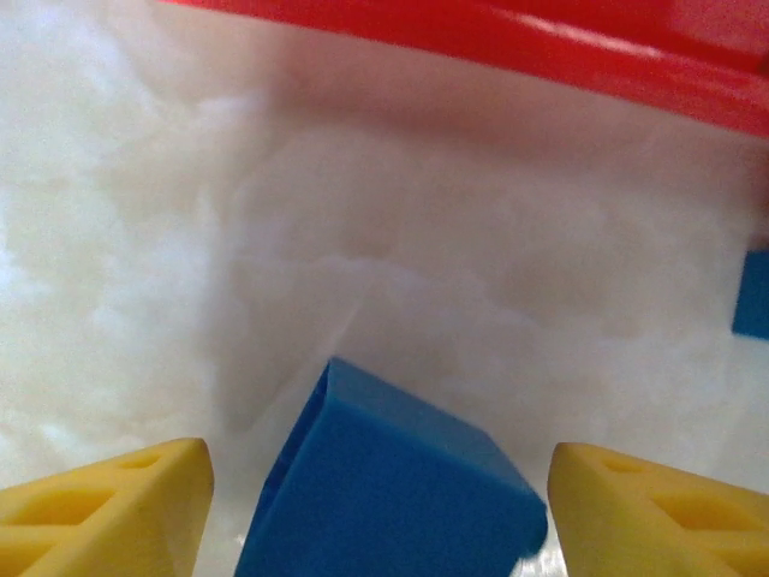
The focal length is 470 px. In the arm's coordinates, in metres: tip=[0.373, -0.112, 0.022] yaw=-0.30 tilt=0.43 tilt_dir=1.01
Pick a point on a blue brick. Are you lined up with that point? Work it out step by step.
Blue brick: at (397, 480)
Spot straight below the gripper: (380, 465)
Offset right in the picture ≈ 0.000 m
Offset up in the picture ≈ 0.008 m (measured parallel to the ground, though from here the point appears below the landing spot)
Picture right, in the arm's axes = (cos(yaw), sin(yaw)) = (cos(-0.30), sin(-0.30)) = (0.955, -0.296)
Picture up, in the arm's axes = (-sin(yaw), cos(yaw)) = (0.296, 0.955)
Move = offset right · picture right + offset up · picture up = 0.000 · (0.955, -0.296) + 0.008 · (0.296, 0.955) = (0.002, 0.008) m
New position = tip + move = (0.373, -0.112) + (0.002, 0.008) = (0.375, -0.104) m
Length of the move = √(0.002² + 0.008²) = 0.008 m
Lined up (within 0.02 m)? 0.008 < 0.02, so yes
